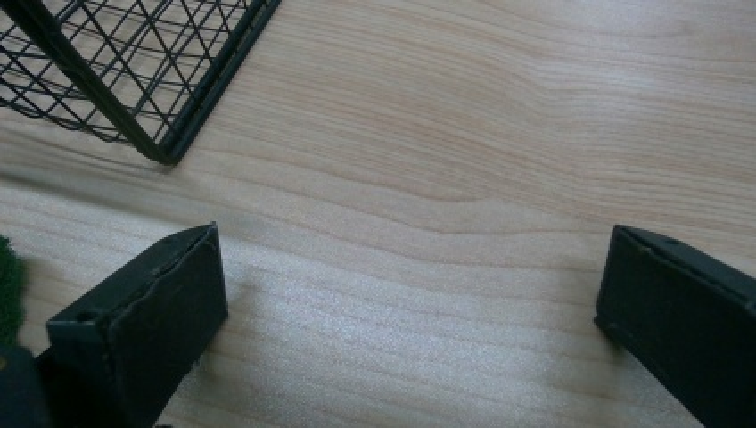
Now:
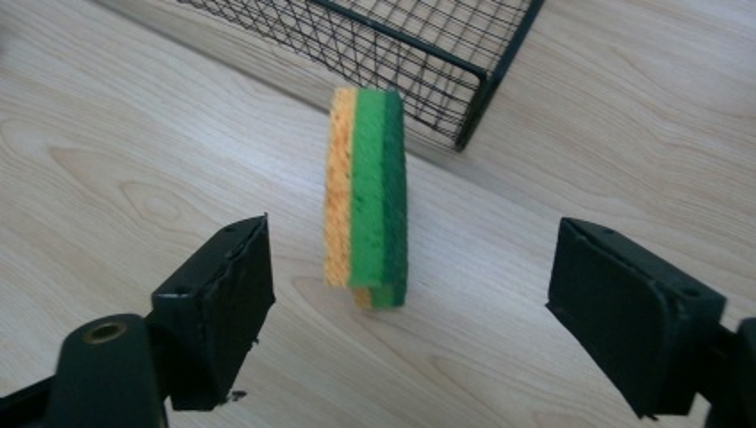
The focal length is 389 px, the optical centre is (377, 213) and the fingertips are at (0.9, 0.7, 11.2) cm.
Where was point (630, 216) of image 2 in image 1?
[531, 229]
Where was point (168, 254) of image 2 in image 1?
out of view
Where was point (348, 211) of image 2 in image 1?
out of view
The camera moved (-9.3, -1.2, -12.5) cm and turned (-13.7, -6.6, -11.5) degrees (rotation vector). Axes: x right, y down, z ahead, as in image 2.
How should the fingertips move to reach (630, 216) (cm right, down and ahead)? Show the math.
Same point in image 1: (531, 229)
Lens distortion: small
Corrected for the turn = (531, 229) rotated by (13.7, 6.6, 11.5) degrees = (590, 171)
Parallax in y = 171 - 216 = -45 px
Pixels from centre = 171 - 213 = -42 px
Depth = (focal length * move down - pixels from centre * move ahead) / parallax = (389 * (-1.2) - (-42) * (-12.5)) / (-45) = (-466.8 - 525) / (-45) = -991.8 / (-45) = 22.0 cm
Right of the camera = (x - centre x) * depth / focal length = (630 - 377) * 22.0 / 389 = 14.3 cm
Down from the camera = (y - centre y) * depth / focal length = (216 - 213) * 22.0 / 389 = 0.2 cm
Offset = (right, down, depth) - fingertips = (14.3, 0.2, 22.0) - (0.9, 0.7, 11.2) = (13.4, -0.5, 10.8) cm
Would the fingertips close on that exact spot? no
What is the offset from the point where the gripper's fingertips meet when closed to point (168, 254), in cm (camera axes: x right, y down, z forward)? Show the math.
Same point in image 1: out of view, so can't triangulate
Estimated depth ~ 23.0 cm
Right of the camera = (x - centre x) * depth / focal length = (168 - 377) * 23.0 / 389 = -12.4 cm
Down from the camera = (y - centre y) * depth / focal length = (254 - 213) * 23.0 / 389 = 2.4 cm
Offset = (right, down, depth) - fingertips = (-12.4, 2.4, 23.0) - (0.9, 0.7, 11.2) = (-13.3, 1.7, 11.8) cm
Would the fingertips close on that exact spot? no
